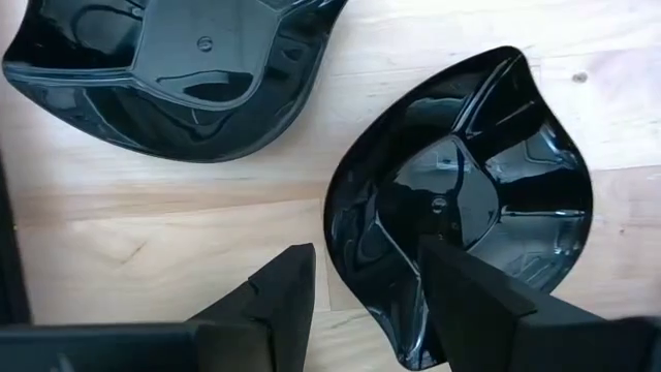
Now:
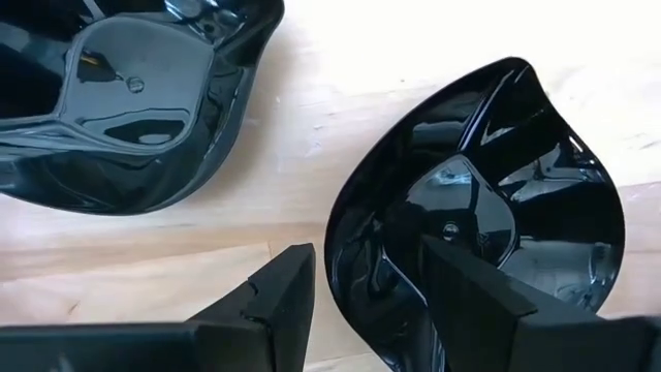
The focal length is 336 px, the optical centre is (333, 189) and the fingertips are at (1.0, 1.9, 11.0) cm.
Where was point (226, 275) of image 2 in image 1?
[280, 227]
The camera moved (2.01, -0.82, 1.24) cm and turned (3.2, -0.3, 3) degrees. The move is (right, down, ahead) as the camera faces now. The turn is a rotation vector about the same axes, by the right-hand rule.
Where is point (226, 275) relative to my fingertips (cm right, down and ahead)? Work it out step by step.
Match in image 1: (280, 227)
Lens distortion: small
Corrected for the turn = (280, 227) rotated by (-3.2, 0.3, -3) degrees = (284, 249)
Shift in x = 284 − 226 = 58 px
Pixels from centre = 284 − 333 = -49 px
Depth = (focal length × move right − pixels from centre × move ahead) ÷ shift = (336 × 2.01 − (-49) × 1.24) ÷ 58 = (675.36 − (-60.76)) ÷ 58 = 736.12 ÷ 58 = 12.7 cm
Right of the camera = (x − centre x) × depth ÷ focal length = (226 − 333) × 12.7 ÷ 336 = -4.0 cm
Down from the camera = (y − centre y) × depth ÷ focal length = (275 − 189) × 12.7 ÷ 336 = 3.3 cm
Offset = (right, down, depth) − fingertips = (-4.0, 3.3, 12.7) − (1.0, 1.9, 11.0) = (-5.0, 1.4, 1.7) cm
Between the fingers? no
